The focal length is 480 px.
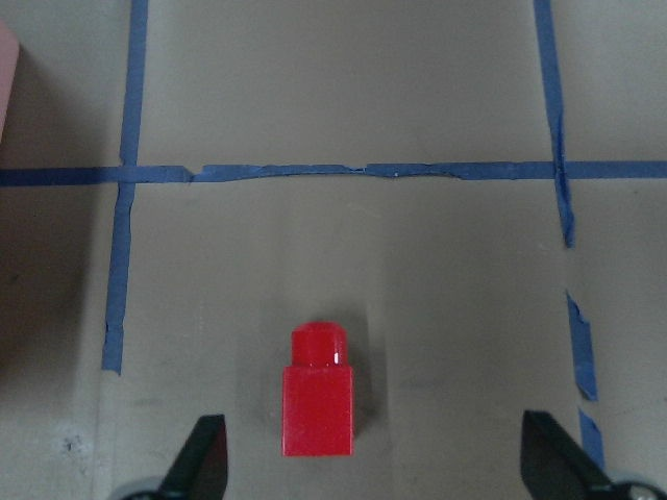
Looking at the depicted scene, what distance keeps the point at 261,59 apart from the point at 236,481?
0.742 feet

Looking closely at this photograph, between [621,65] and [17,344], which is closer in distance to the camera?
[17,344]

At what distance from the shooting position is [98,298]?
25.3cm

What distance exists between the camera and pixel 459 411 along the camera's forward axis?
9.46 inches

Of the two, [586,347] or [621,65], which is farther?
[621,65]

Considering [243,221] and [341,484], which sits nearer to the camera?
[341,484]

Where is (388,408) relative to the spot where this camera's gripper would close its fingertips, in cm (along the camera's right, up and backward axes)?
(1.4, -2.1, -8.1)

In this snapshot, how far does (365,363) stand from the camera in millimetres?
246

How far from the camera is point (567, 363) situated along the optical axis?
0.801 ft

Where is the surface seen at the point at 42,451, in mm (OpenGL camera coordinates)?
(-146, -100, -239)

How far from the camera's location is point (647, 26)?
0.280 meters

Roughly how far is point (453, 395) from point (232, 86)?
20.5 centimetres

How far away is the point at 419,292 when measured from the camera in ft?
0.827

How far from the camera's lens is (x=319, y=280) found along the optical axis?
254 millimetres

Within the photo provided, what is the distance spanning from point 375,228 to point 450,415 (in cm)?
10.2

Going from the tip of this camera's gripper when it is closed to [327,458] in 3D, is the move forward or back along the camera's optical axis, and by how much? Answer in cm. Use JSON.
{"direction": "forward", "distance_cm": 7.7}

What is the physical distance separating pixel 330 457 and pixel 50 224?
0.631 ft

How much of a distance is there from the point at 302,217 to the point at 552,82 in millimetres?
161

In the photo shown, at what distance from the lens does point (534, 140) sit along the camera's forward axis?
267 millimetres

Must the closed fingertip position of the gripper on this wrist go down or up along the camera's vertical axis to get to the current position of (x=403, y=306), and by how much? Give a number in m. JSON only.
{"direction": "up", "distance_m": 0.028}

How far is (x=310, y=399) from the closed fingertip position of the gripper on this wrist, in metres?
0.055

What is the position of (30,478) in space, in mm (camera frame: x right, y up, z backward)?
(-150, -113, -237)

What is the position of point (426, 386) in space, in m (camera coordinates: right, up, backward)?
(0.046, -0.069, -0.243)

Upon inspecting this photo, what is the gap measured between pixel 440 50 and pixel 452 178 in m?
0.077

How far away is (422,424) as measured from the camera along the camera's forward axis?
239 millimetres
